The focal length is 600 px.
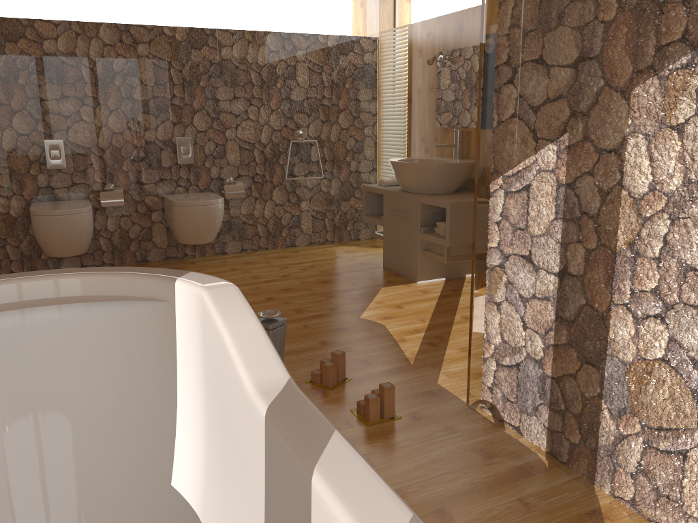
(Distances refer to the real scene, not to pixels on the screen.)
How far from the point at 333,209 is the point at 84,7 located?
2.35 meters

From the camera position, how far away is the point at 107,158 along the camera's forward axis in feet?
14.2

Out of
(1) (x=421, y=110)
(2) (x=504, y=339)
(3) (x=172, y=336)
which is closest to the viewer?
(3) (x=172, y=336)

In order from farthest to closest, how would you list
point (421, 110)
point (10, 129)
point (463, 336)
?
point (421, 110) > point (10, 129) > point (463, 336)

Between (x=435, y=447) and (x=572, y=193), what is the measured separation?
92 centimetres

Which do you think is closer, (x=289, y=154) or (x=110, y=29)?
(x=110, y=29)

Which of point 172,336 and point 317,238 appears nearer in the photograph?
point 172,336

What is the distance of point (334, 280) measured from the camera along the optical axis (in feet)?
13.2

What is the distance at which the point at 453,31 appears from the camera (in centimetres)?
413

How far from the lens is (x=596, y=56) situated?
5.12 feet

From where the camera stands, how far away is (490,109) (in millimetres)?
1960

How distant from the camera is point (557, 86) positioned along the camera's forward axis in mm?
1690

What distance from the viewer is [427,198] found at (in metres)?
3.73

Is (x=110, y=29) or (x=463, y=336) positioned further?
(x=110, y=29)

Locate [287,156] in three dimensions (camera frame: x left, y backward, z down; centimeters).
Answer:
(48, -478, -83)

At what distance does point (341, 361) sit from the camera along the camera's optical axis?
2.46 meters

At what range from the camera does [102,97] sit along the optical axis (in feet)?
13.9

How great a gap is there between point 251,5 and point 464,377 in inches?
133

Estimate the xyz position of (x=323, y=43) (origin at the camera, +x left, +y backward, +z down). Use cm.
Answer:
(20, -483, -175)

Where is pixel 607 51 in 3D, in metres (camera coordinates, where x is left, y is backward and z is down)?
(-0.65, -1.53, -0.53)

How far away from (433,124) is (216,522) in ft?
12.1

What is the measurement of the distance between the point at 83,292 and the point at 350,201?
3.86 metres

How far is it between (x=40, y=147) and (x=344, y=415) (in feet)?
10.3
